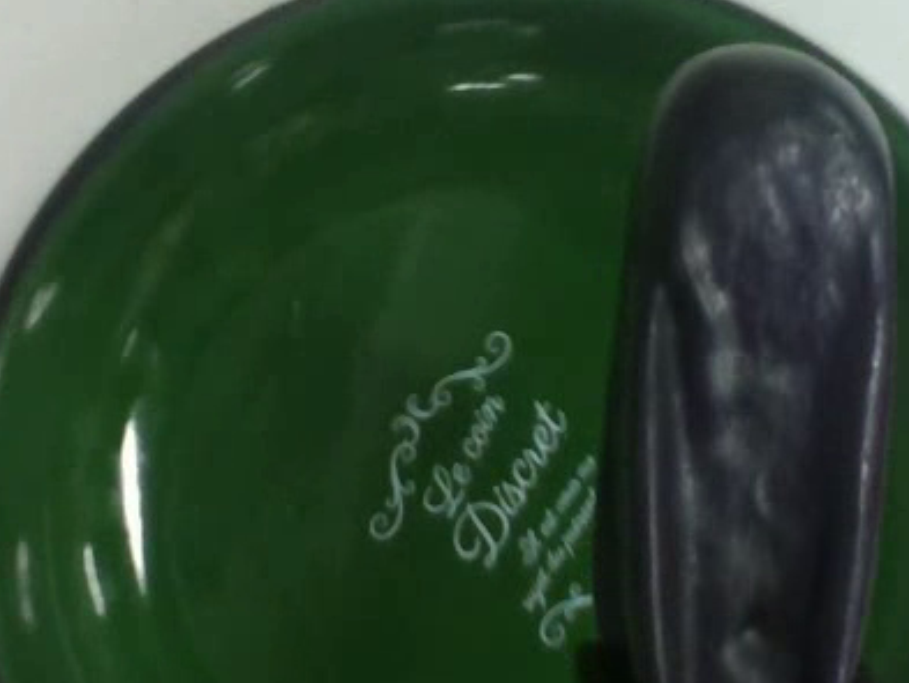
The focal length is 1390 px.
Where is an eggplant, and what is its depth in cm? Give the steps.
Position in the image: (752, 399)
Opposite edges: (603, 475), (879, 497)
Size in the image = √((879 - 603)² + (497 - 475)²) = 277 px
True size ≈ 3.2 cm
Depth = focal length × true size / size in the image = 1390 × 3.2 / 277 = 16.1 cm
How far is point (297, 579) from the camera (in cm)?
30.4
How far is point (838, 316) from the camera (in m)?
0.156
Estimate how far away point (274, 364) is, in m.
0.309
